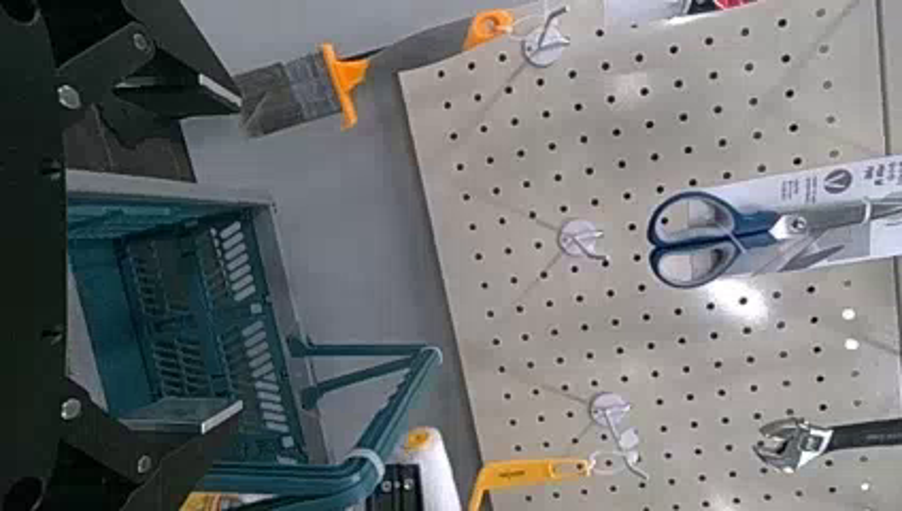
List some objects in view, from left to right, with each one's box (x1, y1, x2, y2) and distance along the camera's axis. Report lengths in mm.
1. teal plastic basket: [68, 196, 440, 509]; 395 mm
2. white roll: [398, 428, 462, 511]; 381 mm
3. white pegboard: [400, 0, 902, 511]; 432 mm
4. yellow-handled tool: [468, 458, 591, 511]; 395 mm
5. metal pegboard hook: [523, 6, 570, 68]; 411 mm
6. metal pegboard hook: [557, 219, 608, 262]; 434 mm
7. metal pegboard hook: [589, 392, 651, 481]; 456 mm
8. blue-handled scissors: [649, 192, 902, 287]; 347 mm
9. adjustable wrench: [753, 417, 902, 473]; 351 mm

